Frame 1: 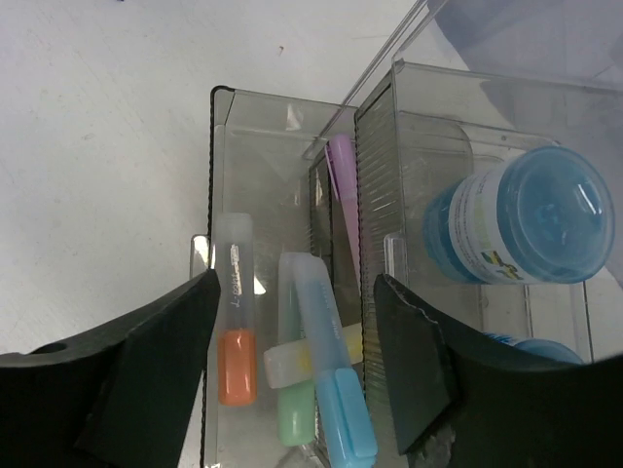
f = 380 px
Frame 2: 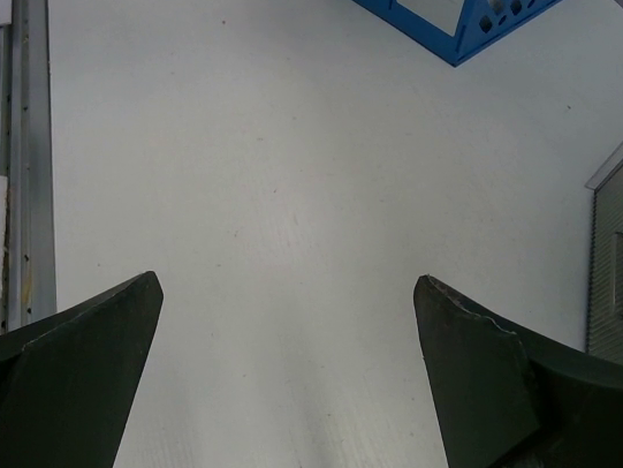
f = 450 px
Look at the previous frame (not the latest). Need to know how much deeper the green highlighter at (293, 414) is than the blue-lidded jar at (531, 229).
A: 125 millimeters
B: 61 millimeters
B: 61 millimeters

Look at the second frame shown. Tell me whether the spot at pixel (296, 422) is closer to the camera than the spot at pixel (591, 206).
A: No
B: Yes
B: Yes

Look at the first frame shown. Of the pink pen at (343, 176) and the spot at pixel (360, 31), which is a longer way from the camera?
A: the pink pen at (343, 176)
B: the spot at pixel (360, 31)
B: the spot at pixel (360, 31)

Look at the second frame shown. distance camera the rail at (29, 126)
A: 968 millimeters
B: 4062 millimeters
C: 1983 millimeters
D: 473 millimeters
D: 473 millimeters

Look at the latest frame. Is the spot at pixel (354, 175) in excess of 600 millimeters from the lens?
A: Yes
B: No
B: No

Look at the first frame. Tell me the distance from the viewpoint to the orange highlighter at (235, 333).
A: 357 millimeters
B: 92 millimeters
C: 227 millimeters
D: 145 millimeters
C: 227 millimeters

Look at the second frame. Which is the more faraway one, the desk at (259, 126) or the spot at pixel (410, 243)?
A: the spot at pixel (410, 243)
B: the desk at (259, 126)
B: the desk at (259, 126)

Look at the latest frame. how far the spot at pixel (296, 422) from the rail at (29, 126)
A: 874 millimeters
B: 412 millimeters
B: 412 millimeters

